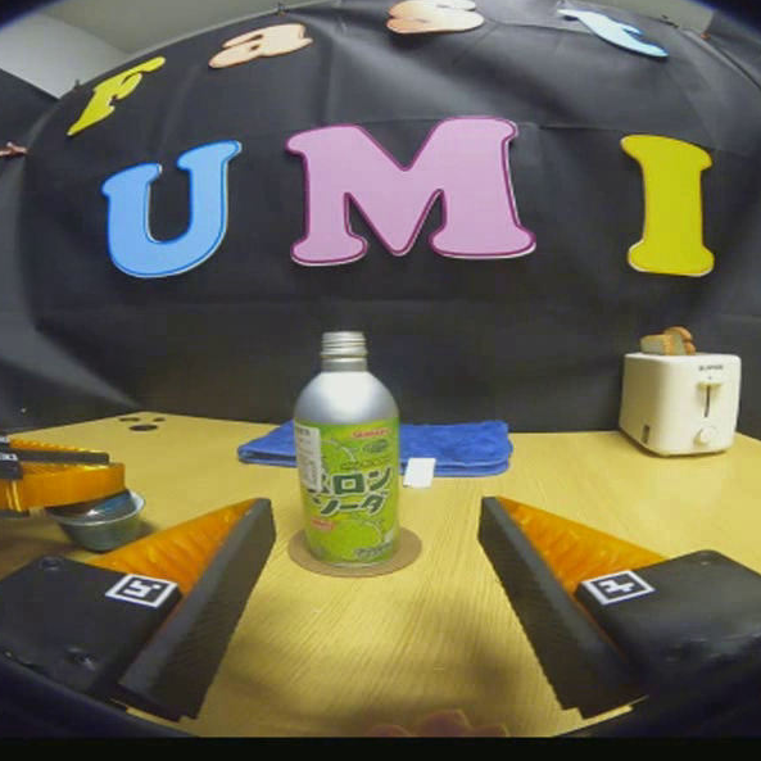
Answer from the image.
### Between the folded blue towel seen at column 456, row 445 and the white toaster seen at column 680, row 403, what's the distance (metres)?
0.293 metres

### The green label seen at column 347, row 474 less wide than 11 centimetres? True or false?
true

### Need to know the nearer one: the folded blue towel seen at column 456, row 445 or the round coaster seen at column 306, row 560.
the round coaster

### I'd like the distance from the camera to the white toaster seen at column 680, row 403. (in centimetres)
38.5 centimetres

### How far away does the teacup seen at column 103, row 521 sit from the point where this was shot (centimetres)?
21.5 centimetres

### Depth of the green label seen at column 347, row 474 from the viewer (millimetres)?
232 millimetres

